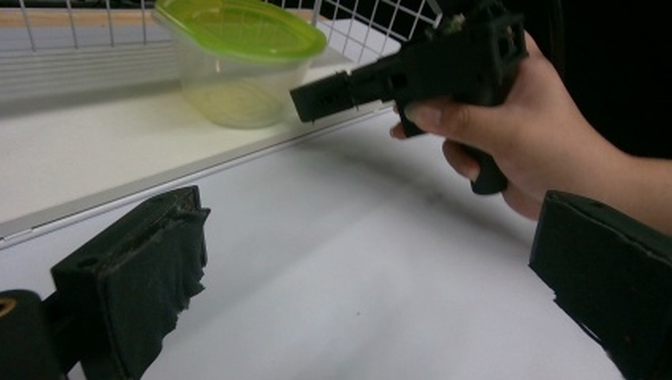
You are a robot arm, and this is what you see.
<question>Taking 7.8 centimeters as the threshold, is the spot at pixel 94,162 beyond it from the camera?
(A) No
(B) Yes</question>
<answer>B</answer>
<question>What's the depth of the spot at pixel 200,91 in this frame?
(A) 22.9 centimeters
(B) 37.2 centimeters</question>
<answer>A</answer>
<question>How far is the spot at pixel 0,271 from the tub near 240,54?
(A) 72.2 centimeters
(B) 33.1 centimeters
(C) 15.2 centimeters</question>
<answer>C</answer>
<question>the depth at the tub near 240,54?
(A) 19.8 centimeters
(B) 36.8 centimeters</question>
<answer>A</answer>
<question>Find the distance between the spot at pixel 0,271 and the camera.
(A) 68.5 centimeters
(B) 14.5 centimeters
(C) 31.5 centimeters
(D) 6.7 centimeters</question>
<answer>B</answer>
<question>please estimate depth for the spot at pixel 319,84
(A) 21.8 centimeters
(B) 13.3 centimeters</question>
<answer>A</answer>
